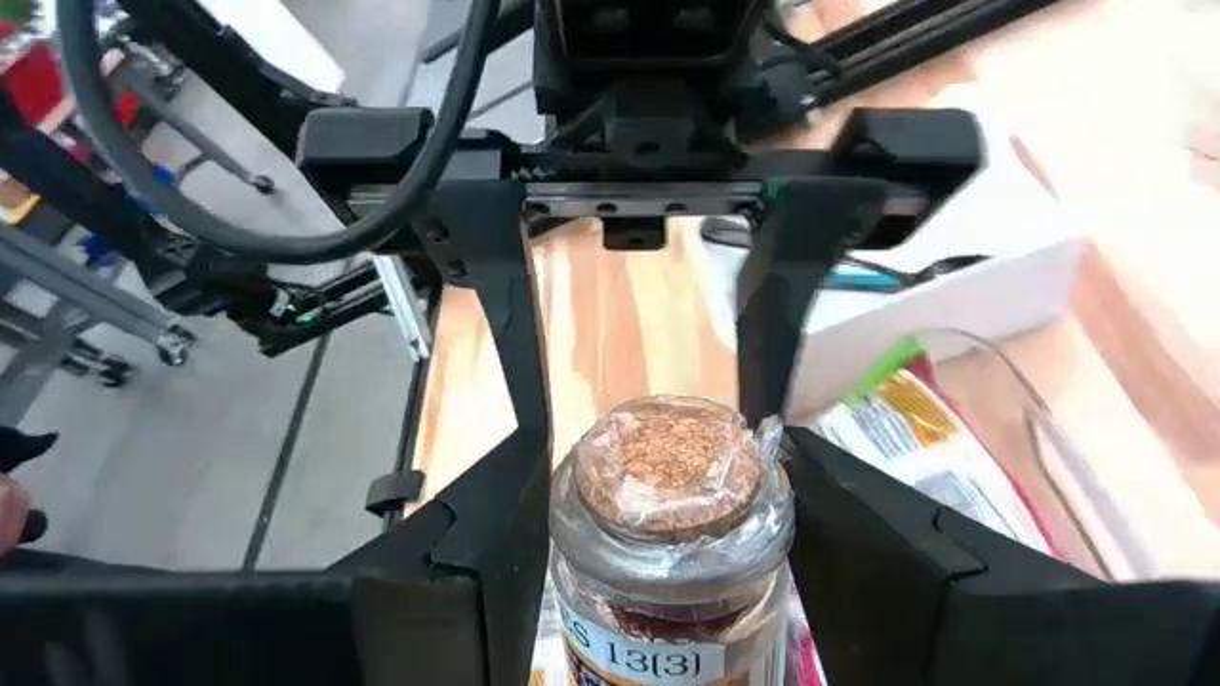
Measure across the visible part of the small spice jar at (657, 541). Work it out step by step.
True size ≈ 3.3 cm
Edge pixels: (555, 541), (790, 541)
Size in pixels = 790 − 555 = 235 px
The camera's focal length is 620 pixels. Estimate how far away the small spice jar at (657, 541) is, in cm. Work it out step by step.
Depth = focal length × true size ÷ size in pixels = 620 × 3.3 ÷ 235 = 8.7 cm
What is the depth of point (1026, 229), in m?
0.389
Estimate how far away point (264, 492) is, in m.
2.053
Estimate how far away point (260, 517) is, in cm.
199.2
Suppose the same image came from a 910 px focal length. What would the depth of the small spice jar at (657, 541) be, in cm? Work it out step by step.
Depth = focal length × true size ÷ size in pixels = 910 × 3.3 ÷ 235 = 12.8 cm
